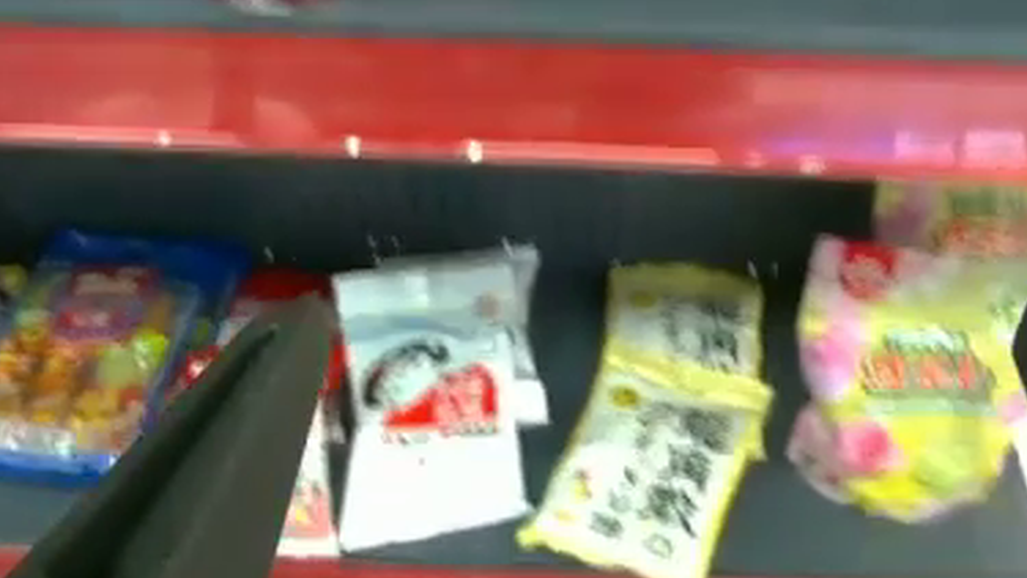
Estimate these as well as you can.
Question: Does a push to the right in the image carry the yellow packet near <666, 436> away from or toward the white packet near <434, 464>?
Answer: away from

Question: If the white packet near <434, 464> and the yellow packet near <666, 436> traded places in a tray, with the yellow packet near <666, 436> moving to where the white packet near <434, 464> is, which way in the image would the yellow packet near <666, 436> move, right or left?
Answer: left

